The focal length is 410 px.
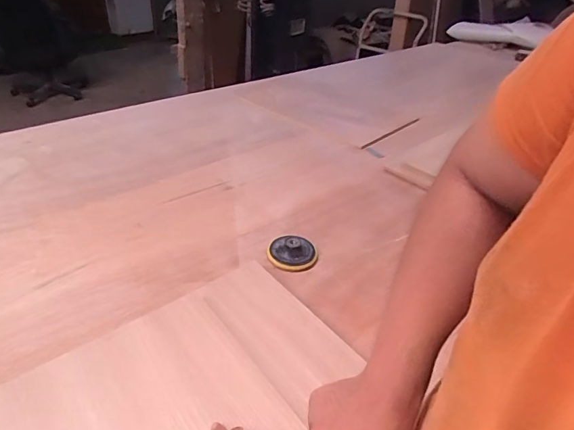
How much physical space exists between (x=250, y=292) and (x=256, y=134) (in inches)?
26.78

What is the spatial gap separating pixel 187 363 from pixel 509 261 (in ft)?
1.451

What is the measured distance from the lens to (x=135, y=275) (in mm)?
743

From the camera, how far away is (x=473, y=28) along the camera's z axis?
239.8 centimetres

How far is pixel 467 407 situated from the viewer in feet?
0.940

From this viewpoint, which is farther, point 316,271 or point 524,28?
point 524,28

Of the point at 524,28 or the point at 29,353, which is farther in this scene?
the point at 524,28

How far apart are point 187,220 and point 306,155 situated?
1.408 feet

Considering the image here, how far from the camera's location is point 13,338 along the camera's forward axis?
61.5cm

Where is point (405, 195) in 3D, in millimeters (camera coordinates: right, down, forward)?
(280, -48, 1014)

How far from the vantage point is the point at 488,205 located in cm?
39.5

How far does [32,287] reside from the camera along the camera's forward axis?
0.703 meters

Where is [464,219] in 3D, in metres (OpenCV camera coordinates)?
(0.164, 0.004, 0.401)

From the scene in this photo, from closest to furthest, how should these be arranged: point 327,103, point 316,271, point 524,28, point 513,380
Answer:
point 513,380
point 316,271
point 327,103
point 524,28

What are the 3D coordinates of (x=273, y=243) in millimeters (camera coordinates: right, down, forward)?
(-29, 56, 822)

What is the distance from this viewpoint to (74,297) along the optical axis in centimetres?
68.9

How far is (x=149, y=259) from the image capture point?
2.561 feet

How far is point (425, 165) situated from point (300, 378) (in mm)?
728

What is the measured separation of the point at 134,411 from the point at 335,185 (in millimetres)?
685

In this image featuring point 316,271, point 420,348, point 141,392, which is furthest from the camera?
point 316,271

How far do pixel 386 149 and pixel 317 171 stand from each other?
245 mm

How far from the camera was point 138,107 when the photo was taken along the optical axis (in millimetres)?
1352

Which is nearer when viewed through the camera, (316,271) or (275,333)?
(275,333)
